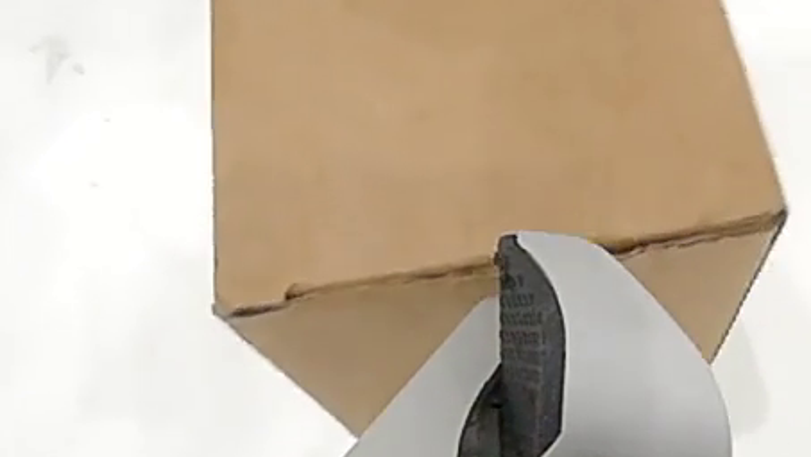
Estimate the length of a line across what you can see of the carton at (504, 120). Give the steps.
Actual size ≈ 8.1 cm
Edge pixels: (214, 180), (745, 72)
Apparent size = √((745 − 214)² + (180 − 72)²) = 542 px
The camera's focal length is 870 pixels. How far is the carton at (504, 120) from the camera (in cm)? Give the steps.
Depth = focal length × actual size / apparent size = 870 × 8.1 / 542 = 13.0 cm
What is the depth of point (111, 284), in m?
0.217
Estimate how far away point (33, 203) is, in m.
0.228
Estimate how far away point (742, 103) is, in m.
0.124
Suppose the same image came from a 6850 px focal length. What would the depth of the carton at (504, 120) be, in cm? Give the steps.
Depth = focal length × actual size / apparent size = 6850 × 8.1 / 542 = 102.4 cm
